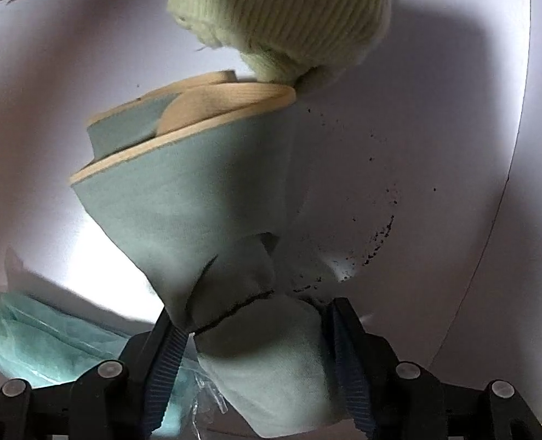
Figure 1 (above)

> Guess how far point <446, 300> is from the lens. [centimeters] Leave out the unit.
19.7
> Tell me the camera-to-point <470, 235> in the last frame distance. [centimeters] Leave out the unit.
18.8
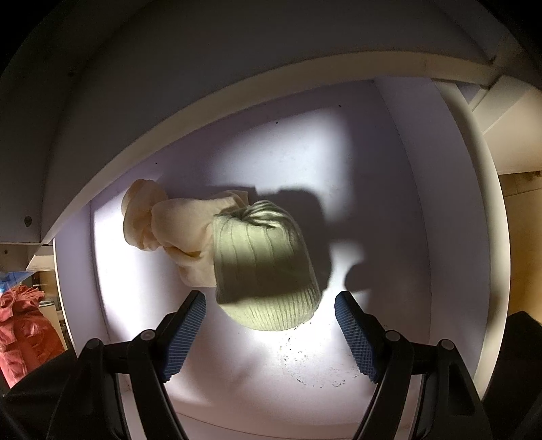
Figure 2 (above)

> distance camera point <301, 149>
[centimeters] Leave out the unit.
16.8
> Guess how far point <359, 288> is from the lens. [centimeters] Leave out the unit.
15.5
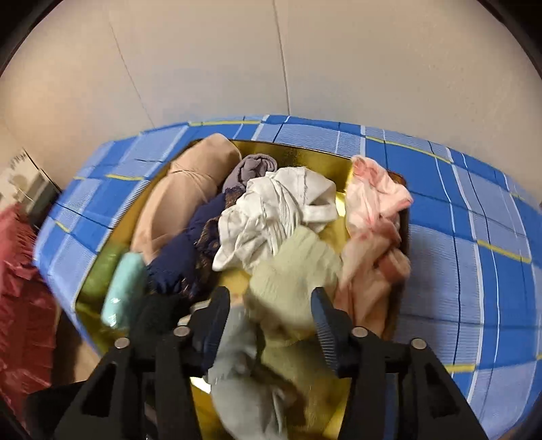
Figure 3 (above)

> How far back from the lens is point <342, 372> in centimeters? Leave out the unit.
6.2
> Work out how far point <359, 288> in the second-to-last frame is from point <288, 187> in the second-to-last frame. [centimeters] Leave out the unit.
10.3
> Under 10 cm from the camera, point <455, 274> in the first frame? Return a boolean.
false
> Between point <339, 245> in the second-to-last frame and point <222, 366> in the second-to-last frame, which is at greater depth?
point <222, 366> in the second-to-last frame
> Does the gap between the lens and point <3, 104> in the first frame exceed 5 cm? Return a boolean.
true
